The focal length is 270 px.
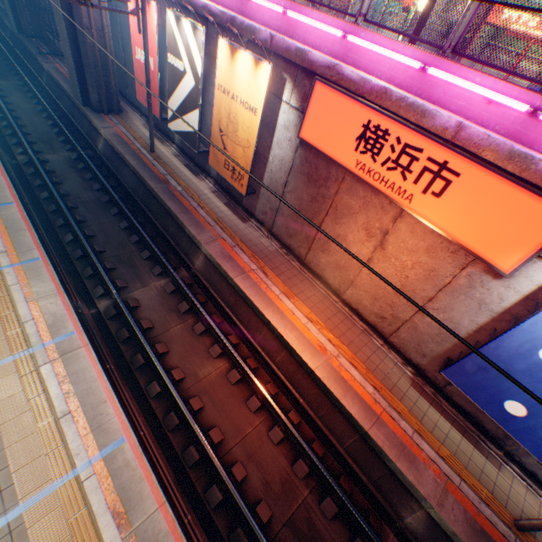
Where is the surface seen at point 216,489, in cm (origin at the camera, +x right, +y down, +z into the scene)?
(-129, 516, 639)

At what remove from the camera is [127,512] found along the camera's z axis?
504 centimetres

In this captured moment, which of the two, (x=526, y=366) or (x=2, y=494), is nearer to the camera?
(x=2, y=494)

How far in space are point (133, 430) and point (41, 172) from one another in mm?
12851

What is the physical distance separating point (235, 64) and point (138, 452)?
11.0 meters

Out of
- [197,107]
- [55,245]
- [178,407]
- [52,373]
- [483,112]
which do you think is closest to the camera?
[483,112]

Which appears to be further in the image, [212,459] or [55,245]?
[55,245]

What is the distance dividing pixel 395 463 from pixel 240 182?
1013 centimetres

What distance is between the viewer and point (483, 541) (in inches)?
240

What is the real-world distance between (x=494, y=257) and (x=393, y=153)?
331cm

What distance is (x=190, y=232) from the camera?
1080cm

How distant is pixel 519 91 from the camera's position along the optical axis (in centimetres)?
514

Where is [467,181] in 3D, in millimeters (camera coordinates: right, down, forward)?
(4229, -1919, 5820)

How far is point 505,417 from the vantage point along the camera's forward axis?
6473 mm

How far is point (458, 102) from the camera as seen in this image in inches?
230

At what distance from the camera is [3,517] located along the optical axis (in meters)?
4.63

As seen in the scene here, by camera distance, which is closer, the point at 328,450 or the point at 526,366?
the point at 526,366

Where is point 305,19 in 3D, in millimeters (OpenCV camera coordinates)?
(936, -6851, 7395)

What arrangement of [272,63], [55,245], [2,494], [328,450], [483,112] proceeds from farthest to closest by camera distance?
[55,245] > [272,63] > [328,450] > [483,112] > [2,494]

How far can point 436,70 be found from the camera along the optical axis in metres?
5.92

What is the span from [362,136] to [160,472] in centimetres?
942

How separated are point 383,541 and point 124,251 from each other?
12043 millimetres

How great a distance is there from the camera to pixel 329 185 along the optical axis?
8.58m
